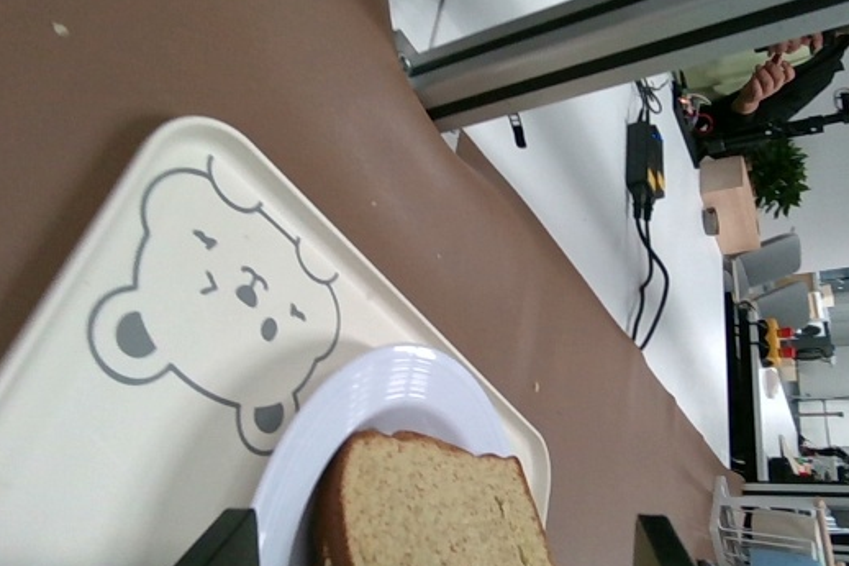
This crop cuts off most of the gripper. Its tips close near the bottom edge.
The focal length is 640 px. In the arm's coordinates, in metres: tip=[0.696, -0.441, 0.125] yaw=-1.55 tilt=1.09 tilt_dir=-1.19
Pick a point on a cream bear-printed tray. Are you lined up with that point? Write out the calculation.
Cream bear-printed tray: pixel (208, 299)
Spot straight below the gripper: (144, 529)
Error right in the image ≈ 0.018 m
Error up in the image ≈ 0.089 m
Image right, in the arm's axes = (cos(yaw), sin(yaw)) = (cos(-1.55), sin(-1.55)) = (0.021, -1.000)
Image up, in the arm's axes = (-sin(yaw), cos(yaw)) = (1.000, 0.021)
Move = error right · image right + error up · image up = 0.018 · (0.021, -1.000) + 0.089 · (1.000, 0.021) = (0.089, -0.016) m
Target = tip + move = (0.696, -0.441) + (0.089, -0.016) = (0.785, -0.457) m
Length of the move = √(0.089² + (-0.016)²) = 0.090 m
Lined up (within 0.02 m)? 0.090 ≥ 0.02, so no
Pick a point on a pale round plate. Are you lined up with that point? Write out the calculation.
Pale round plate: pixel (408, 386)
Spot straight below the gripper: (144, 529)
Error right in the image ≈ 0.117 m
Error up in the image ≈ 0.060 m
Image right, in the arm's axes = (cos(yaw), sin(yaw)) = (cos(-1.55), sin(-1.55)) = (0.021, -1.000)
Image up, in the arm's axes = (-sin(yaw), cos(yaw)) = (1.000, 0.021)
Move = error right · image right + error up · image up = 0.117 · (0.021, -1.000) + 0.060 · (1.000, 0.021) = (0.062, -0.116) m
Target = tip + move = (0.696, -0.441) + (0.062, -0.116) = (0.758, -0.557) m
Length of the move = √(0.062² + (-0.116)²) = 0.132 m
Lined up (within 0.02 m)? 0.132 ≥ 0.02, so no
